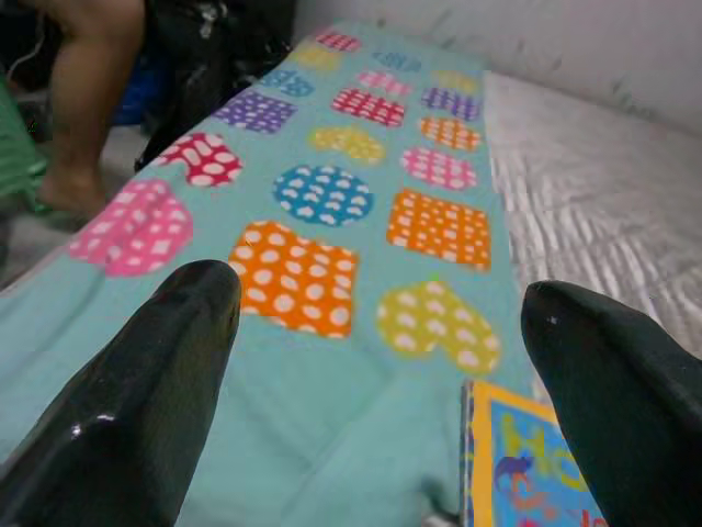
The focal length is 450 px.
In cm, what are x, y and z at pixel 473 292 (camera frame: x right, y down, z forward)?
(12.9, 3.4, 49.2)

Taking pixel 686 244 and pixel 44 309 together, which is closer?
pixel 44 309

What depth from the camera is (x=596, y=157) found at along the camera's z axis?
94.1 centimetres

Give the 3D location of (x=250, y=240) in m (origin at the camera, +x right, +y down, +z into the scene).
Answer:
(-0.111, -0.022, 0.471)

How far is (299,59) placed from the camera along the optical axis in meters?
0.931

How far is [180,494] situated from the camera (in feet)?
0.239

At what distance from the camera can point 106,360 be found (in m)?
0.062

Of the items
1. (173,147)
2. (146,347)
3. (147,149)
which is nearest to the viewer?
(146,347)

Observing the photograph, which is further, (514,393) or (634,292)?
(634,292)

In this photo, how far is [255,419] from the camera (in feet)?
1.045

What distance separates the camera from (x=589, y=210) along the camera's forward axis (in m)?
0.737

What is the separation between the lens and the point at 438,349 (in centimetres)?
41.7

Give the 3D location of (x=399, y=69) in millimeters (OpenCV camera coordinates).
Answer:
(103, -450, 1045)

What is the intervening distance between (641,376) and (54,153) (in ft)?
3.392

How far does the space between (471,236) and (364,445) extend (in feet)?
1.142

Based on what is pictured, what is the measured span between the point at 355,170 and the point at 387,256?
0.604 ft

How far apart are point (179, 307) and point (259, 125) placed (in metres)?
0.646

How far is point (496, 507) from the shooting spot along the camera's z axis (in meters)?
0.303

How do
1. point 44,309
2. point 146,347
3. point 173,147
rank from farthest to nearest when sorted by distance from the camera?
point 173,147 → point 44,309 → point 146,347

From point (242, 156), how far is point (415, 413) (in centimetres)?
41.0

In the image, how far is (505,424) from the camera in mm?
361

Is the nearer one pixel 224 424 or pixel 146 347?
pixel 146 347

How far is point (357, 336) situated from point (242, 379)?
0.109 metres
